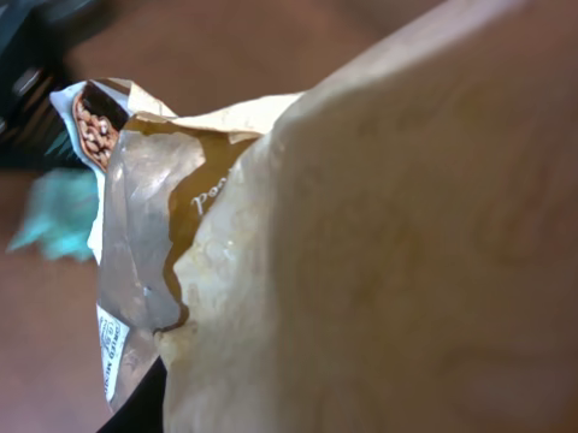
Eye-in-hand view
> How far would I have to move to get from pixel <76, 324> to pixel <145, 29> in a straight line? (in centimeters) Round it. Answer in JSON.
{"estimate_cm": 33}
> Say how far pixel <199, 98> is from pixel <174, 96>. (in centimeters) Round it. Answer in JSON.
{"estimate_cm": 3}
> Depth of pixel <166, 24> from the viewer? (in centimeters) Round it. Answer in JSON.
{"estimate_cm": 44}
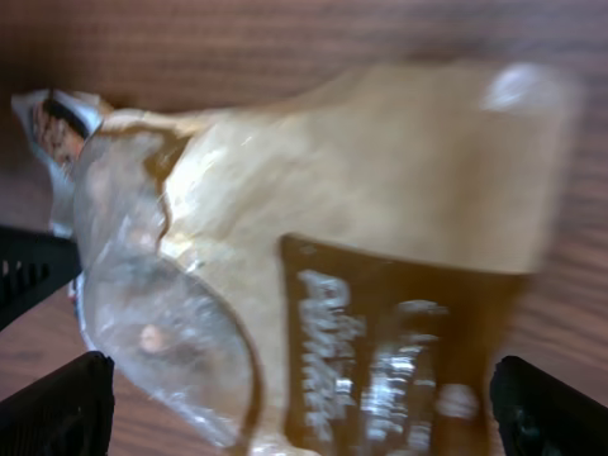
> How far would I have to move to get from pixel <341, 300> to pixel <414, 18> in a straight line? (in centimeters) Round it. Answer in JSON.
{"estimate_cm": 11}
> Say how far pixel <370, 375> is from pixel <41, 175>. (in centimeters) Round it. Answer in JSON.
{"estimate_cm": 20}
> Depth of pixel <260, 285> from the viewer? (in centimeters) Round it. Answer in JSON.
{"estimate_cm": 18}
